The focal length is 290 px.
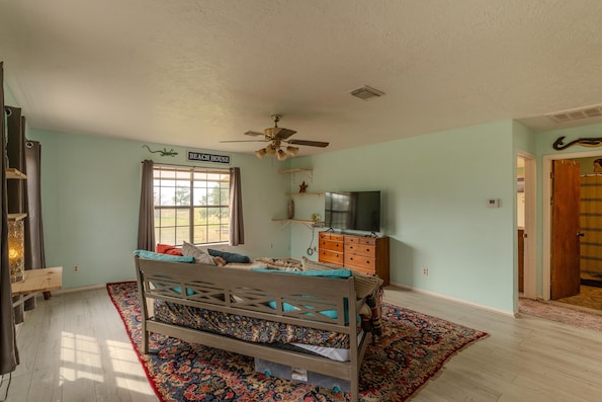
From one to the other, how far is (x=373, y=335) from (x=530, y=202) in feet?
10.6

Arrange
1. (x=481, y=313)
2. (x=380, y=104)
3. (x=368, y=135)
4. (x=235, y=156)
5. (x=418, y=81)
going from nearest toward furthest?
(x=418, y=81) < (x=380, y=104) < (x=481, y=313) < (x=368, y=135) < (x=235, y=156)

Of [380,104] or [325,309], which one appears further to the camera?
[380,104]

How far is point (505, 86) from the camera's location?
263cm

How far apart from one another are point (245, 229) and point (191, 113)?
3.44m

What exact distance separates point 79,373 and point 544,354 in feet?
13.5

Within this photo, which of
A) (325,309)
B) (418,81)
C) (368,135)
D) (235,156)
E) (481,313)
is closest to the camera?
(325,309)

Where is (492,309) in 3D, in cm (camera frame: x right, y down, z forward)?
(247, 139, 382)

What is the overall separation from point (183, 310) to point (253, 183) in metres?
4.25

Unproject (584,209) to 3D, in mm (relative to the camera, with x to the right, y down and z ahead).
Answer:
(5321, 148, 5537)

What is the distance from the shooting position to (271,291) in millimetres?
2119

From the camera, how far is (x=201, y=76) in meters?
2.47

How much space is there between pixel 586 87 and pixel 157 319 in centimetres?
442

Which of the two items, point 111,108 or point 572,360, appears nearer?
point 572,360

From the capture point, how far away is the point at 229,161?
622cm

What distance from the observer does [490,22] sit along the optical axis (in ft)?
5.54

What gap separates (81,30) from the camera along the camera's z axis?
70.8 inches

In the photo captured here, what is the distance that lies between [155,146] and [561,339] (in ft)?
20.7

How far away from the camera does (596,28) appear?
5.69 ft

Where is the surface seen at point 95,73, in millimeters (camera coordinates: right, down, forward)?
(-1688, -1049, 2398)

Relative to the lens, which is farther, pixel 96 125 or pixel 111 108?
pixel 96 125

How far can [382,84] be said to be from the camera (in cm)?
259

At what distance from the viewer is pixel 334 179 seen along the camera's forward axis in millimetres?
6070
